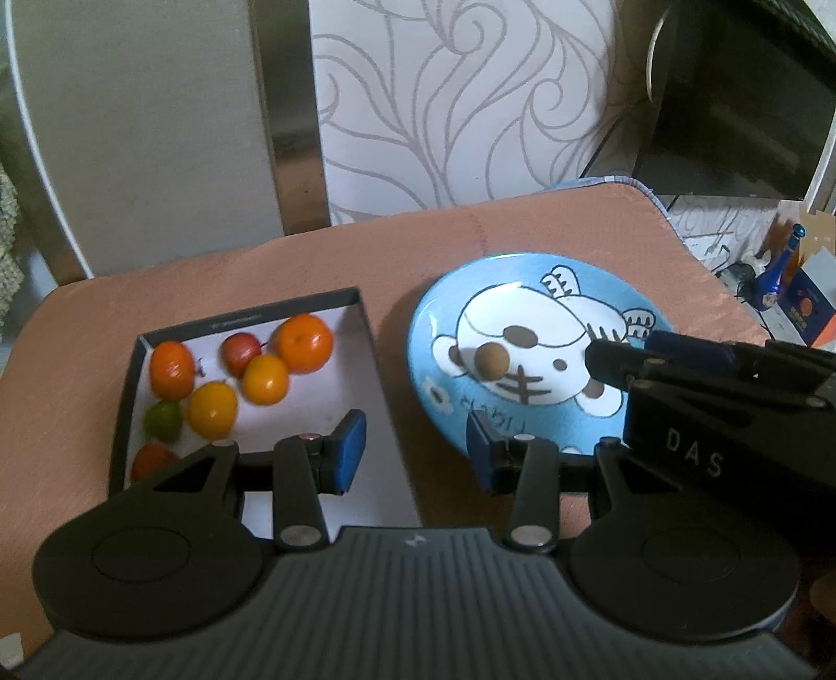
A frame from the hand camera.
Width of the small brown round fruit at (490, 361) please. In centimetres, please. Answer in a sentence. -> The real width of the small brown round fruit at (490, 361) is roughly 2.3 centimetres.
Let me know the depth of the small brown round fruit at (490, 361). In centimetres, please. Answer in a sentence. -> The small brown round fruit at (490, 361) sits 25.0 centimetres from the camera.
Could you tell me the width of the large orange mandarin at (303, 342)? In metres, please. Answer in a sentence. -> The width across the large orange mandarin at (303, 342) works out to 0.038 metres.
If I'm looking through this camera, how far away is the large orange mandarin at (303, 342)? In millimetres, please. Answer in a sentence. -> The depth of the large orange mandarin at (303, 342) is 247 millimetres.
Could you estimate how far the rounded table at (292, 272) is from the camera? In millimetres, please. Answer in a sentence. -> The rounded table at (292, 272) is at a depth of 346 millimetres.
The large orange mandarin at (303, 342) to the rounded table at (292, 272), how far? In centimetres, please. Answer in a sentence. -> The large orange mandarin at (303, 342) and the rounded table at (292, 272) are 12.4 centimetres apart.
